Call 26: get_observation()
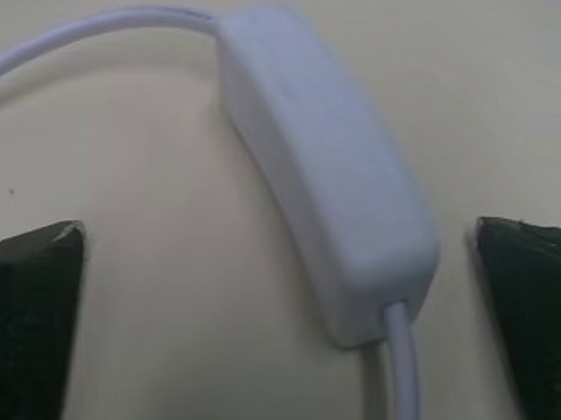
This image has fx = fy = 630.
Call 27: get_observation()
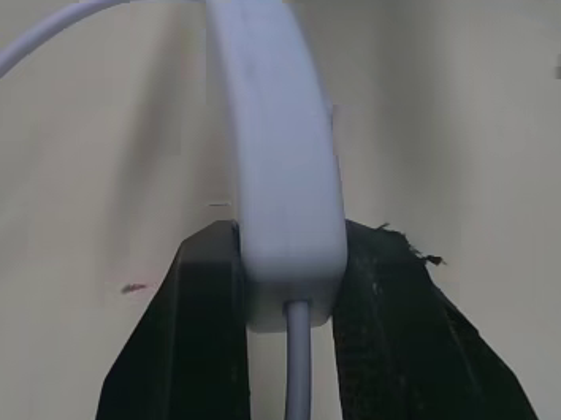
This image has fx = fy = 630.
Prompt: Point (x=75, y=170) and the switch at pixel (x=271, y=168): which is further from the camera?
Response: Point (x=75, y=170).

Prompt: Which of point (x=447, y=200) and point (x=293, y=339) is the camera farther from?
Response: Point (x=447, y=200).

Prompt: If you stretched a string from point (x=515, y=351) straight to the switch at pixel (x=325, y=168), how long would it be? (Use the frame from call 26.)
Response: 3.9 centimeters.

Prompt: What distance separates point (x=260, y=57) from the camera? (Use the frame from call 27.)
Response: 9.3 centimeters.

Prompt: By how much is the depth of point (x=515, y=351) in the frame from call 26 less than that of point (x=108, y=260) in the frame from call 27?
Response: 8.9 centimeters.

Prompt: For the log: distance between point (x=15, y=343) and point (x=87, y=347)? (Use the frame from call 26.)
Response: 2.9 centimeters.

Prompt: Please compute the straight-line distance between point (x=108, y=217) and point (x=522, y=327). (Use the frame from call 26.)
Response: 7.1 centimeters.

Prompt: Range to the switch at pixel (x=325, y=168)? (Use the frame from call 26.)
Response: 9.1 centimeters.

